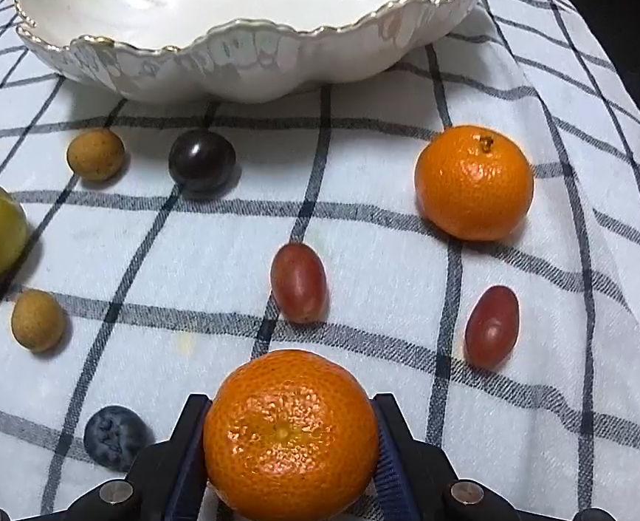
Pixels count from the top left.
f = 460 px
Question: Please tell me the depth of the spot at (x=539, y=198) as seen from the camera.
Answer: 7.1 in

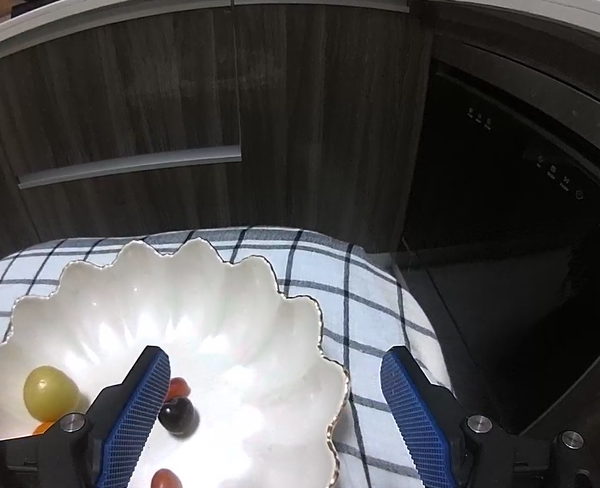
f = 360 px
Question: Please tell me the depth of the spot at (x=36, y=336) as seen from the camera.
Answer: 9.5 in

